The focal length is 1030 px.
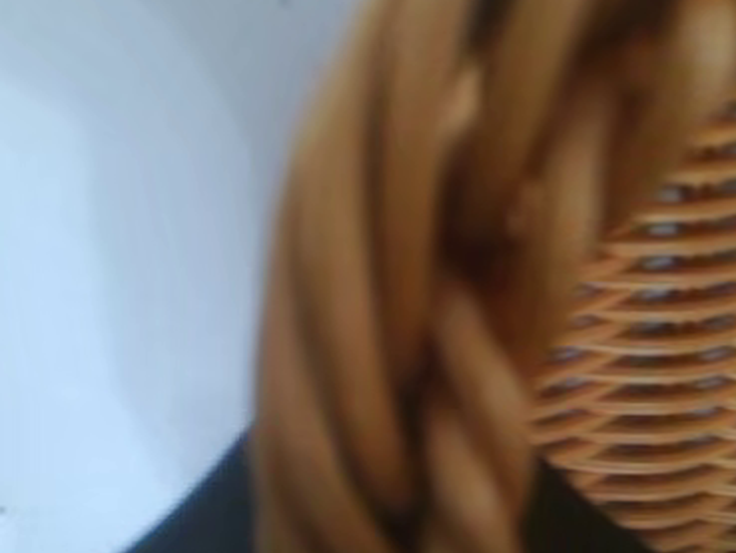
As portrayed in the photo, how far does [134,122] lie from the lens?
141mm

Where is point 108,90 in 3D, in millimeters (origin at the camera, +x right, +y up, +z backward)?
(-35, 25, -139)

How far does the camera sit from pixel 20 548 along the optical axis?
17.0cm

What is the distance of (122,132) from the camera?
142mm

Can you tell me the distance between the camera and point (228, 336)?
15.9cm

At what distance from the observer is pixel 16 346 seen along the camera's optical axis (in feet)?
0.505

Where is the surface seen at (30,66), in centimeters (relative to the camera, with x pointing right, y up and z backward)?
(-4.4, 2.8, -13.6)

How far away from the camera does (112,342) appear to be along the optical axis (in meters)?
0.156

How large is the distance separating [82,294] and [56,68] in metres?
0.034

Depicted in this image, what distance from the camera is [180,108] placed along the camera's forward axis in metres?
0.142

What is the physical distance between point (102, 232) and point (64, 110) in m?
0.019

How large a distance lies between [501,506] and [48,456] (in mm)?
98

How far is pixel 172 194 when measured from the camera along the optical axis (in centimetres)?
14.7

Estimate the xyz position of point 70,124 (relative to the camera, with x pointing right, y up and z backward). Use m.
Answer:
(-0.040, 0.021, -0.140)

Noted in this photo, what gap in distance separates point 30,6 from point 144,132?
0.022 m

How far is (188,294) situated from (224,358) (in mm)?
12

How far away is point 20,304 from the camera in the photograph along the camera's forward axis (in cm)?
15.1

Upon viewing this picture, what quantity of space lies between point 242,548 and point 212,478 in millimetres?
13
